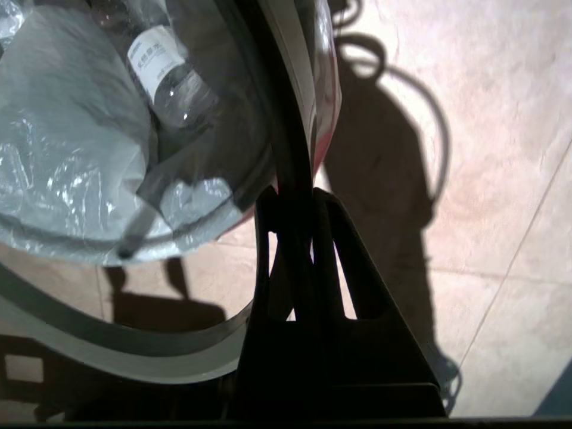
Between the spot at pixel column 424, row 292 and the spot at pixel column 37, row 400, which is nearer the lens? The spot at pixel column 424, row 292.
Quick check: how far is the spot at pixel column 364, row 205 from the spot at pixel column 405, row 266? 121 mm.
The spot at pixel column 557, row 243 is how far from the camera? 544 mm.
Please tell me the depth of the spot at pixel column 364, row 205 as seen from the camera. 521 mm.
Distance from the spot at pixel column 428, row 255 to the spot at pixel column 424, row 292? 68 mm.
